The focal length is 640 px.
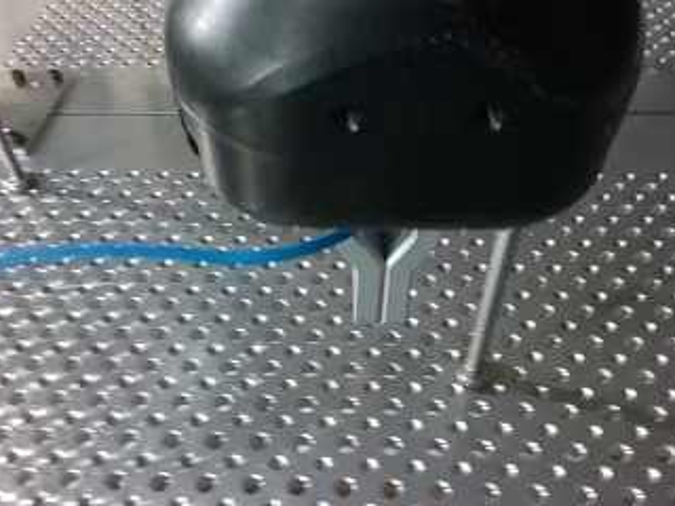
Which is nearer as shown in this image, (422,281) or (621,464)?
(621,464)

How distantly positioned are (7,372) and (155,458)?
0.313ft

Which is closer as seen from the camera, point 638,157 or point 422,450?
point 422,450

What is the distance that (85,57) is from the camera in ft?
1.751

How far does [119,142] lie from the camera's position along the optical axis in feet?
1.481

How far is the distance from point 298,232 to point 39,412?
168 millimetres

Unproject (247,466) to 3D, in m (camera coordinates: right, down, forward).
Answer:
(-0.040, 0.094, 0.281)

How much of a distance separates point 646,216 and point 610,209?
20 millimetres

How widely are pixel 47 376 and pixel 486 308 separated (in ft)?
0.707

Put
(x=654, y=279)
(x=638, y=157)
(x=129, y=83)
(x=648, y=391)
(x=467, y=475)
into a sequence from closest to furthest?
(x=467, y=475) → (x=648, y=391) → (x=654, y=279) → (x=638, y=157) → (x=129, y=83)

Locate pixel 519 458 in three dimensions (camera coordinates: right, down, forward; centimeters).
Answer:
(8.0, 9.0, 28.1)

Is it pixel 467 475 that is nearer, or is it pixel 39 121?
pixel 467 475

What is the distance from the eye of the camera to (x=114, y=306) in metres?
0.347

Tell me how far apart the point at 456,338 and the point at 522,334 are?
33mm

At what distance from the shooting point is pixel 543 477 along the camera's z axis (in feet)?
0.900

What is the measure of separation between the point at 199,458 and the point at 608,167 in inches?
12.11

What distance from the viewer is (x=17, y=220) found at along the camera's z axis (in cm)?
39.7

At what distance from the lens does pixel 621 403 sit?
29.8cm

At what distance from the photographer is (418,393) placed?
0.998 ft

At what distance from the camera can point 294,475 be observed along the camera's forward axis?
27.8cm

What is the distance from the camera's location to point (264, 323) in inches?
13.23

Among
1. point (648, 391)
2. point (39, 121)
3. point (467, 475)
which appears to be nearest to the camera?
point (467, 475)

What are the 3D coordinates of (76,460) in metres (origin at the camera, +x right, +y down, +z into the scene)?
(-0.116, 0.093, 0.285)
